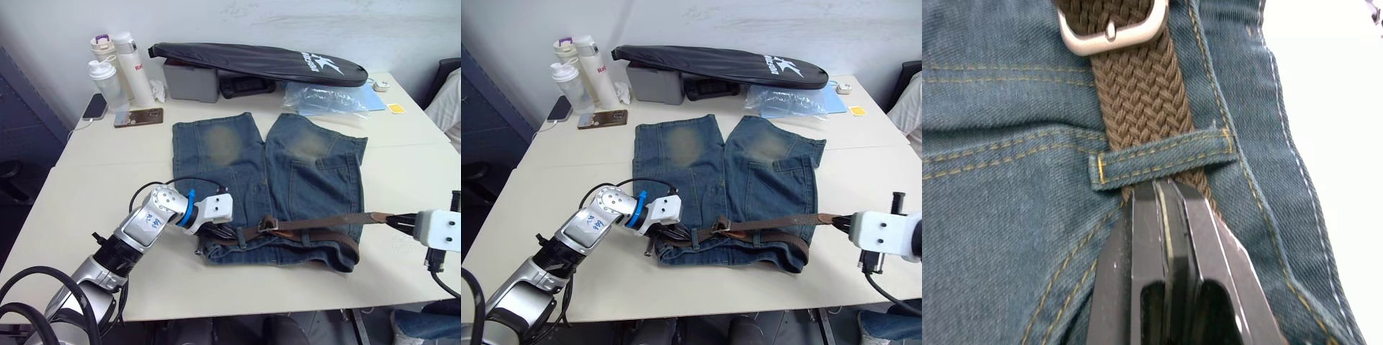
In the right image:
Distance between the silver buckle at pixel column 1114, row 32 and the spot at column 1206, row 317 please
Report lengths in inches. Just about 3.4 in.
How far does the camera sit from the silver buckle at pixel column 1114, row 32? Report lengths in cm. It's 9.3 cm away.
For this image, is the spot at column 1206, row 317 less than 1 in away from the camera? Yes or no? no
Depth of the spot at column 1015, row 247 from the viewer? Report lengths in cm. Maybe 8.3 cm.
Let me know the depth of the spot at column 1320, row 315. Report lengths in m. I'd estimate 0.076 m.
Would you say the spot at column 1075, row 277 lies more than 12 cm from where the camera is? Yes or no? no
